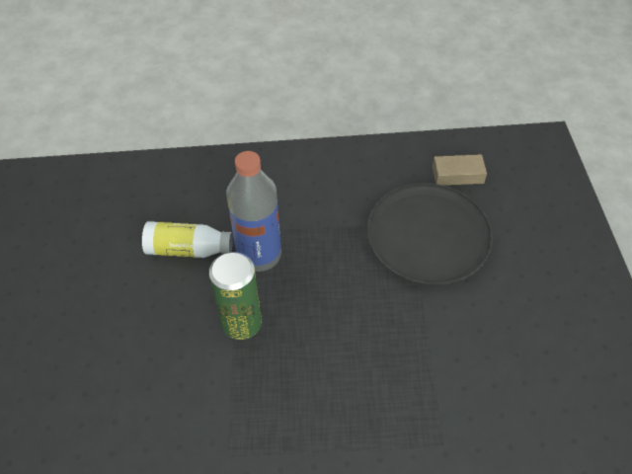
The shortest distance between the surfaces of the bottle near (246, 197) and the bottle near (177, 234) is 0.6 cm.
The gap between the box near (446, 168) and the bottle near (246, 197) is 26.3 cm.
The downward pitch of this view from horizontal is 54 degrees.
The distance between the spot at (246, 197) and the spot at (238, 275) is 10.2 cm.
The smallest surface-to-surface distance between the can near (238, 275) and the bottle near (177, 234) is 7.6 cm.
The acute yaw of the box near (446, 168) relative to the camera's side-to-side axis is 3 degrees.
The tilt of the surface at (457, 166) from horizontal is 0 degrees.
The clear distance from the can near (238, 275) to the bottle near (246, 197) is 5.7 cm.
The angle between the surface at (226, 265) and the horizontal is 0 degrees.
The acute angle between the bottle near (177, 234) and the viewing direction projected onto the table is 85 degrees.
